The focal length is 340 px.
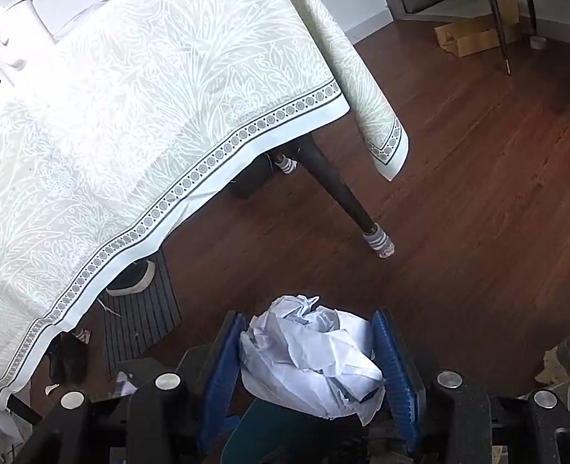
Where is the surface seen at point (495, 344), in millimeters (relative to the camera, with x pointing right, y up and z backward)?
(401, -220, -529)

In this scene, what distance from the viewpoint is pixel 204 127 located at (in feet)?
1.298

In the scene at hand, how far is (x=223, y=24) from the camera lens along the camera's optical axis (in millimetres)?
333

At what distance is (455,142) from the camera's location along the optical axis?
90.2cm

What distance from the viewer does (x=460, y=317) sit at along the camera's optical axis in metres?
0.601

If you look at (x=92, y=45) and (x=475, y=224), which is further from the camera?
(x=475, y=224)

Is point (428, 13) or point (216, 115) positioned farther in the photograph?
point (428, 13)

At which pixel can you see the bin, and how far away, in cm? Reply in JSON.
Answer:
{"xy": [254, 429], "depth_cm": 40.6}

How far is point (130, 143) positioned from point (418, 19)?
6.767 feet

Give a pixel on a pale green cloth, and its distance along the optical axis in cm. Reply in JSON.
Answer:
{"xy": [118, 106], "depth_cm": 32.9}

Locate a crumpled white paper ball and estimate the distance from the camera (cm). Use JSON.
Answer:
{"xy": [309, 361], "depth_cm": 10.0}

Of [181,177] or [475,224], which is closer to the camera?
[181,177]

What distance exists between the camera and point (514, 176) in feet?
2.380

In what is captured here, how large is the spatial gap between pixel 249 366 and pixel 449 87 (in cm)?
131.4

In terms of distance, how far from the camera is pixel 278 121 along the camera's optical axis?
0.419m

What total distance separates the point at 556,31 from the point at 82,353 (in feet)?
8.022

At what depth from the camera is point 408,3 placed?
5.695ft

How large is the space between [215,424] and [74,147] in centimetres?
36.1

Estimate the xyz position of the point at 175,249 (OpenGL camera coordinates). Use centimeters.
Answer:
(-41.4, -6.7, -122.6)

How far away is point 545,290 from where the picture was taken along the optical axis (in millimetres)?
527
